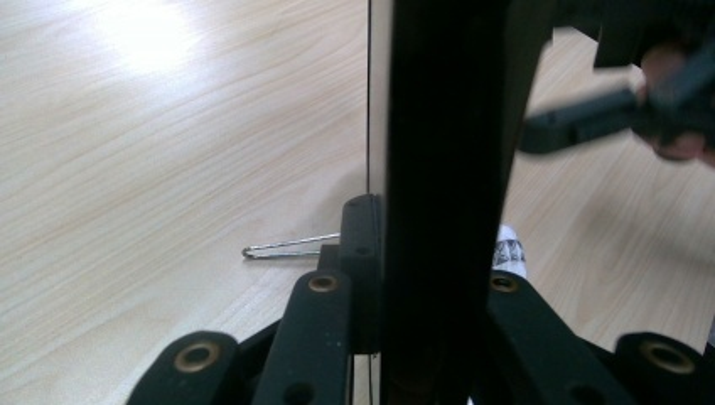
Relative to the camera, point <218, 145> sits at a depth of 25.6 centimeters.
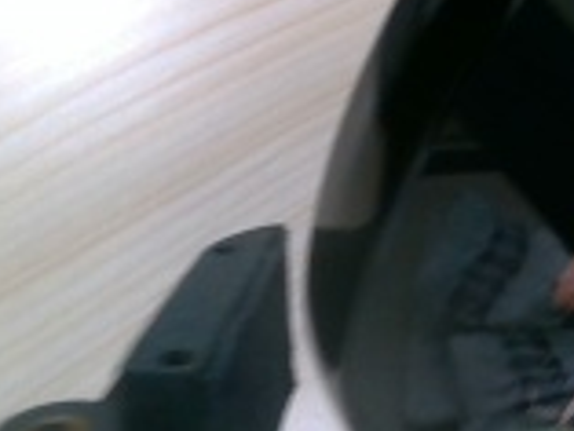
Relative to the camera, point <71, 93> sits at a depth of 26.8 centimeters.
